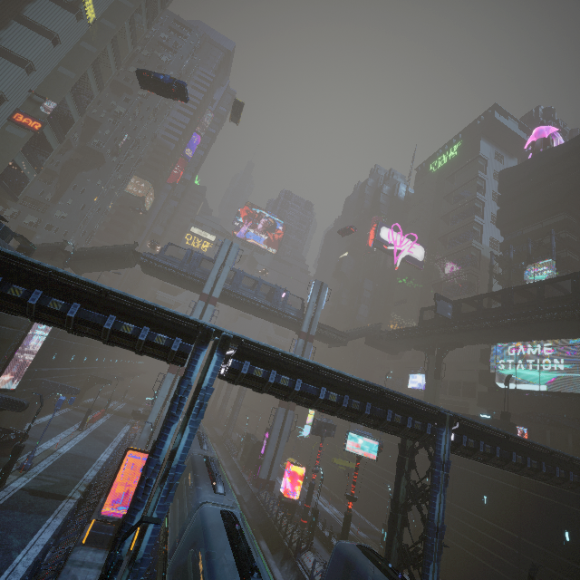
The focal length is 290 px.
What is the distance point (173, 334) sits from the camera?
12570 mm

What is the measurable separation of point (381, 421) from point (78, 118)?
60.3m

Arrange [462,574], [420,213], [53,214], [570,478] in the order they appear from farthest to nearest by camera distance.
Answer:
[420,213], [53,214], [462,574], [570,478]

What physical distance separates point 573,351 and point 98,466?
49247 millimetres

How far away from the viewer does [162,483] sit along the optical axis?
13.1m

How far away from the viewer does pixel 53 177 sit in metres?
55.1

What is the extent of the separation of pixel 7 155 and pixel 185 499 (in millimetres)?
46185

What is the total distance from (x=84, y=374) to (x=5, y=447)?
80.4 feet

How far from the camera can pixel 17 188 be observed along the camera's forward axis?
40250mm

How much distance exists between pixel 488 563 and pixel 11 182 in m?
65.7

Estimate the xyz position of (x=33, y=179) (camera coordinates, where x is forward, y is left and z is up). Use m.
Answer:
(42.12, 37.32, 15.99)

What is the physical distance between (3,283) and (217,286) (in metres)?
26.4

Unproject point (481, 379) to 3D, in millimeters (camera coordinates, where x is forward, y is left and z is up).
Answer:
(39906, -26376, -12284)

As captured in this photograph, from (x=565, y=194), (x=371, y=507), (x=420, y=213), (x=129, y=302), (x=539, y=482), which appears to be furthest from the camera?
(x=420, y=213)

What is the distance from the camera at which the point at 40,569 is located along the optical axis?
1283 centimetres

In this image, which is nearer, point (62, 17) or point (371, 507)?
point (371, 507)

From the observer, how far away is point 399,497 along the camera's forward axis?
1702 centimetres

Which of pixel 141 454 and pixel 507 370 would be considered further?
pixel 507 370

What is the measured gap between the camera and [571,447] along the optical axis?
2888 centimetres

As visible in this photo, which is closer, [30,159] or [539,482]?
[539,482]

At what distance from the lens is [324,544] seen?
24.4m

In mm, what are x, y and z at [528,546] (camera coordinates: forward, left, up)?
(20812, -17138, -18439)

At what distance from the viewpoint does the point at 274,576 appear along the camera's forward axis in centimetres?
1886
